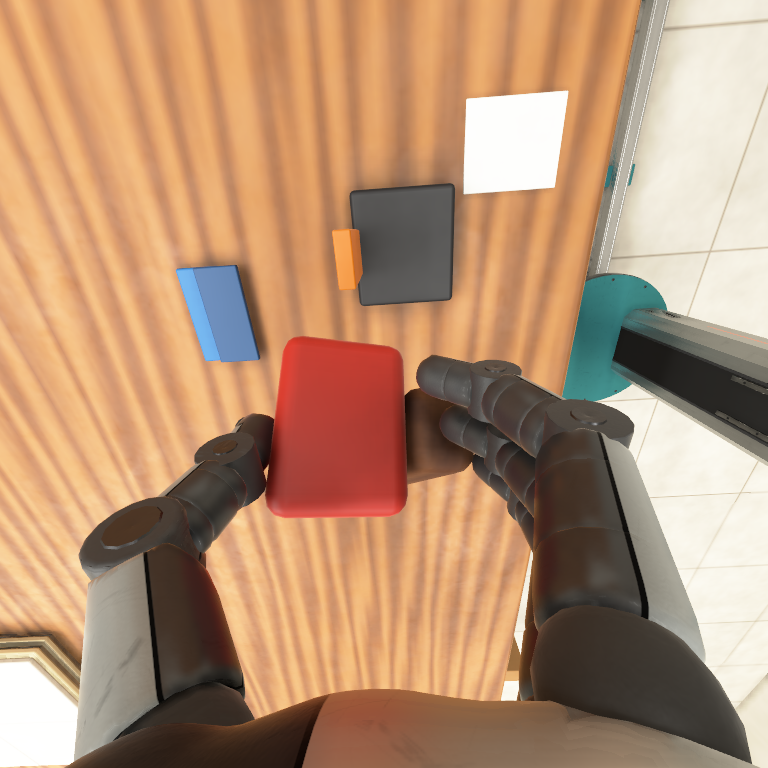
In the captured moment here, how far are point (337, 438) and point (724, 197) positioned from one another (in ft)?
5.36

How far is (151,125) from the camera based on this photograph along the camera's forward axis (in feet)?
1.16

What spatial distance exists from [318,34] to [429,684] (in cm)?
136.7

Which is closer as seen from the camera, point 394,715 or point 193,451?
point 394,715

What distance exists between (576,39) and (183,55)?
1.334 ft

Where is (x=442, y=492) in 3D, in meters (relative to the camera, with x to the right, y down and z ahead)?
(0.109, 0.203, 0.593)

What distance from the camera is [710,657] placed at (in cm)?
235.3

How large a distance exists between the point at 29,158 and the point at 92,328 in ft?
0.66

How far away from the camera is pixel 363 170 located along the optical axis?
0.37 m

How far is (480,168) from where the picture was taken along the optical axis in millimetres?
371

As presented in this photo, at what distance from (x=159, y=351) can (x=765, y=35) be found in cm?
174.5

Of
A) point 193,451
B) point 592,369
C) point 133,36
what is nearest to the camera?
point 133,36

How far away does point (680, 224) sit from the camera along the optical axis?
110.2 cm

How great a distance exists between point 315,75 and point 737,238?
1.55m

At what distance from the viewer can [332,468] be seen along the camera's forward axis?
0.388ft

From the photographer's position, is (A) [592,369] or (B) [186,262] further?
(A) [592,369]

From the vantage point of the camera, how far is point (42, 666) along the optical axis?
29.97 inches

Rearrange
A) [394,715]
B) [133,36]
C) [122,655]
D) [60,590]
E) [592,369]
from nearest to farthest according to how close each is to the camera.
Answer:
[394,715] < [122,655] < [133,36] < [60,590] < [592,369]

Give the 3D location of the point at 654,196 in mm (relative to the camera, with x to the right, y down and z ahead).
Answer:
(908, -630, 1064)

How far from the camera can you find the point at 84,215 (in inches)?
15.43

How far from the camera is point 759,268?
1166mm

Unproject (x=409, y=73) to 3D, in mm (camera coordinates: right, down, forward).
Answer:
(27, -330, 337)
